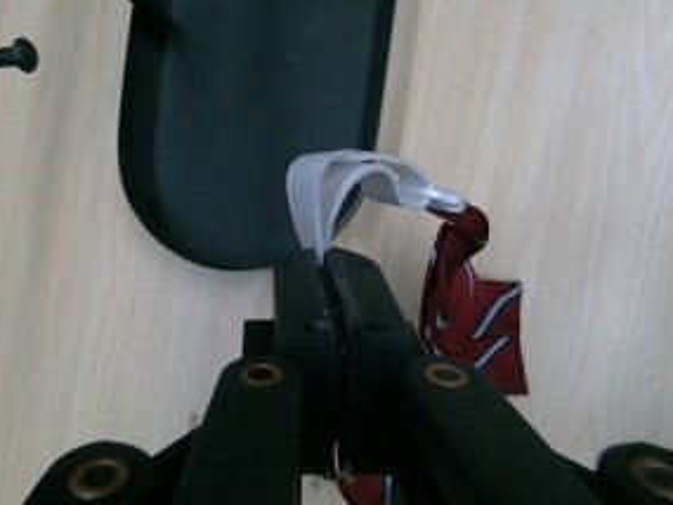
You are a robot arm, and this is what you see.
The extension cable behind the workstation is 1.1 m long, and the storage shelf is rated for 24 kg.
<question>Say the depth of pixel [641, 95].</question>
<answer>About 28.8 centimetres from the camera.</answer>
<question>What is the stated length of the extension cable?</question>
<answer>1.1 m</answer>
<question>Which is closer to the camera if you compare the point at [466, 300] and pixel [123, 359]?</question>
<answer>The point at [466, 300] is closest.</answer>
<question>Camera-to-pixel [46, 404] range?</question>
<answer>Close to 32.9 centimetres.</answer>
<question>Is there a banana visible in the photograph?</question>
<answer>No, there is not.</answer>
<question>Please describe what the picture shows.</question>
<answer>A black gripper holds a white strap attached to a dark red striped piece of fabric, above a light wood-grain surface on which a dark tray with a rounded end rests.</answer>
